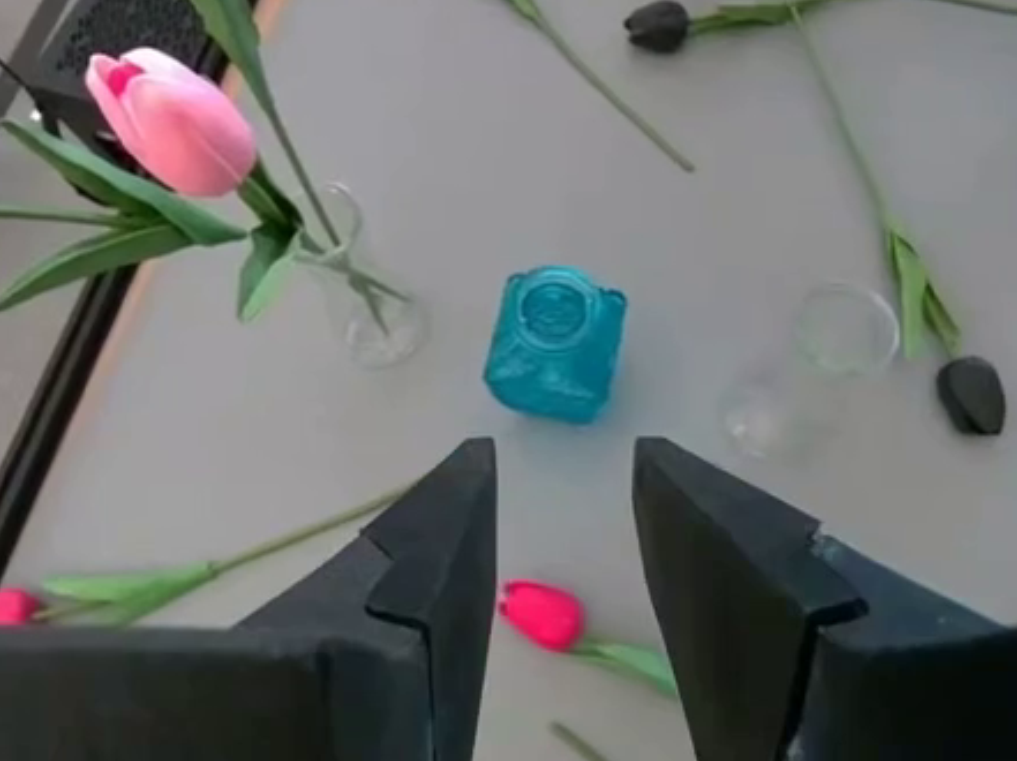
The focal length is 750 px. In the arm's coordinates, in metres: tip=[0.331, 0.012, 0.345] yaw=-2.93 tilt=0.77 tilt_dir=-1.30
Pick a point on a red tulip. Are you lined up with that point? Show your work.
Red tulip: pixel (540, 609)
Where the gripper would land if lowered straight down: (554, 634)
Gap right in the image ≈ -0.007 m
Gap up in the image ≈ 0.013 m
Image right, in the arm's axes = (cos(yaw), sin(yaw)) = (cos(-2.93), sin(-2.93)) = (-0.978, -0.210)
Image up, in the arm's axes = (-sin(yaw), cos(yaw)) = (0.210, -0.978)
Move = gap right × image right + gap up × image up = -0.007 × (-0.978, -0.210) + 0.013 × (0.210, -0.978) = (0.010, -0.011) m
Goal = tip + move = (0.331, 0.012) + (0.010, -0.011) = (0.341, 0.001) m
Distance to move = √(0.010² + (-0.011)²) = 0.015 m
Lined up (within 0.02 m)? 0.015 < 0.02, so yes
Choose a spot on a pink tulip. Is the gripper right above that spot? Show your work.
Pink tulip: pixel (176, 121)
Where the gripper would land if lowered straight down: (554, 634)
Gap right in the image ≈ -0.092 m
Gap up in the image ≈ 0.101 m
Image right, in the arm's axes = (cos(yaw), sin(yaw)) = (cos(-2.93), sin(-2.93)) = (-0.978, -0.210)
Image up, in the arm's axes = (-sin(yaw), cos(yaw)) = (0.210, -0.978)
Move = gap right × image right + gap up × image up = -0.092 × (-0.978, -0.210) + 0.101 × (0.210, -0.978) = (0.111, -0.079) m
Goal = tip + move = (0.331, 0.012) + (0.111, -0.079) = (0.442, -0.067) m
Distance to move = √(0.111² + (-0.079)²) = 0.136 m
Lined up (within 0.02 m)? 0.136 ≥ 0.02, so no
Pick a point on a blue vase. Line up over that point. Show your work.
Blue vase: pixel (561, 324)
Where the gripper would land if lowered straight down: (554, 634)
Gap right in the image ≈ 0.007 m
Gap up in the image ≈ 0.137 m
Image right, in the arm's axes = (cos(yaw), sin(yaw)) = (cos(-2.93), sin(-2.93)) = (-0.978, -0.210)
Image up, in the arm's axes = (-sin(yaw), cos(yaw)) = (0.210, -0.978)
Move = gap right × image right + gap up × image up = 0.007 × (-0.978, -0.210) + 0.137 × (0.210, -0.978) = (0.022, -0.135) m
Goal = tip + move = (0.331, 0.012) + (0.022, -0.135) = (0.353, -0.123) m
Distance to move = √(0.022² + (-0.135)²) = 0.137 m
Already lined up (within 0.02 m)? 0.137 ≥ 0.02, so no
